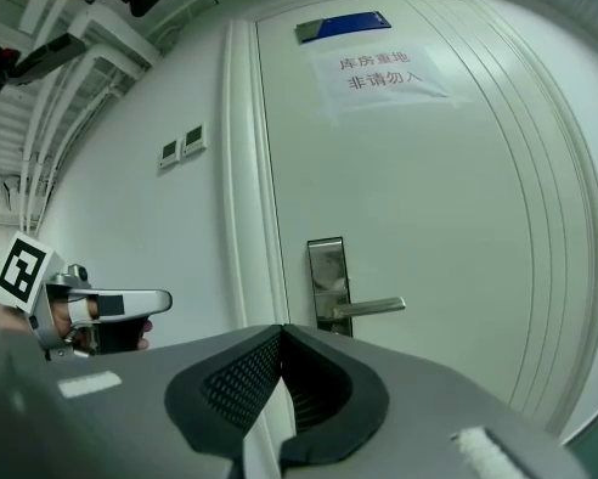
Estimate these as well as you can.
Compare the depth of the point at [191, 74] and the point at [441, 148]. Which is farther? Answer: The point at [191, 74]
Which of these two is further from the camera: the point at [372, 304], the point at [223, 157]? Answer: The point at [223, 157]
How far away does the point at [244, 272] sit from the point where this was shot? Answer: Approximately 37.9 centimeters
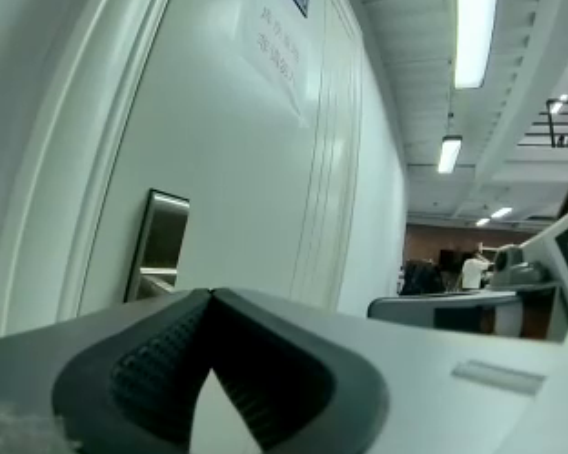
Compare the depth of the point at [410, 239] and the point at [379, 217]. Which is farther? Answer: The point at [410, 239]
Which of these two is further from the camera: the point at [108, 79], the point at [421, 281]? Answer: The point at [421, 281]
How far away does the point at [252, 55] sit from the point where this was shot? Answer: Approximately 46.5 centimeters
